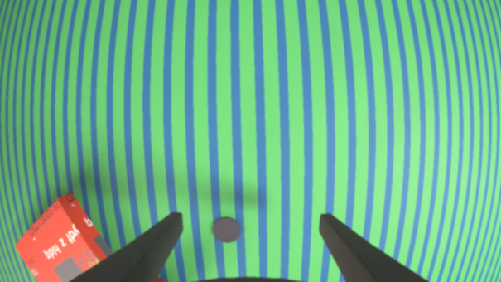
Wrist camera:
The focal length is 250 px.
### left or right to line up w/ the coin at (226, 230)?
left

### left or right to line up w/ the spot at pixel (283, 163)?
right

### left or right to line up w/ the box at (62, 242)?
left

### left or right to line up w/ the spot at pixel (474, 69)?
right

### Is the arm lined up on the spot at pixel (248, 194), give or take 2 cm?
yes

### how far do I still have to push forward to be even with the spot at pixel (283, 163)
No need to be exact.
0.04 m

